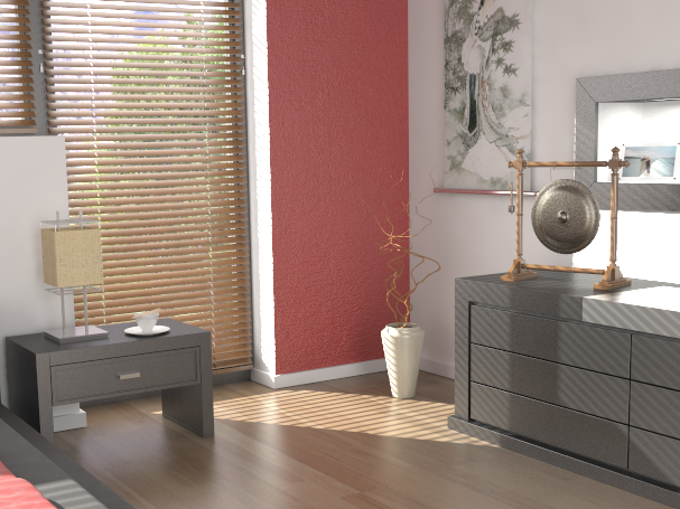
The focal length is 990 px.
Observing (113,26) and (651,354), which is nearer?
(651,354)

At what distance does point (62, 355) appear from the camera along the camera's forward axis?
3.52 meters

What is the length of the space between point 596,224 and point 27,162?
2167 millimetres

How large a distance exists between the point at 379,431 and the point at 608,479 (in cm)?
97

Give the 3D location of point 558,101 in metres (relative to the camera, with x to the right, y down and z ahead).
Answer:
(0.89, -0.63, 4.17)

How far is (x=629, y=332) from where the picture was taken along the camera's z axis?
3.26m

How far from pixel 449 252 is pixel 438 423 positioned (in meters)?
1.03

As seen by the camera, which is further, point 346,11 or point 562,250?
point 346,11

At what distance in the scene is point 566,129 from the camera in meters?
4.14

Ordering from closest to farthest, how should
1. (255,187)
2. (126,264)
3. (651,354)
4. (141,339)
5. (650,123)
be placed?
(651,354)
(141,339)
(650,123)
(126,264)
(255,187)

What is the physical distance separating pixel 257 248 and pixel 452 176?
3.21ft

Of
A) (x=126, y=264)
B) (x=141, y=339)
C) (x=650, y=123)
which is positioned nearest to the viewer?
(x=141, y=339)

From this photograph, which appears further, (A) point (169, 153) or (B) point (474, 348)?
(A) point (169, 153)

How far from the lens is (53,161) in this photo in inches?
153

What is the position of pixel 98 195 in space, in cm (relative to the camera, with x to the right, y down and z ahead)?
(-108, -26, 436)

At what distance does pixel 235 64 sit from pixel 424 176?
3.49 ft

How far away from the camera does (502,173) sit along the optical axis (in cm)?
444

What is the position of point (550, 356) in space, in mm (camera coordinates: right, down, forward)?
(732, 357, 3524)

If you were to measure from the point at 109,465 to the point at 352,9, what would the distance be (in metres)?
2.45

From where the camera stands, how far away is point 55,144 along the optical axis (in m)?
3.90

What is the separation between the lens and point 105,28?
4.33 meters

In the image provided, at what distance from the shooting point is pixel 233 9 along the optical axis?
183 inches

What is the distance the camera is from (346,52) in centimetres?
475
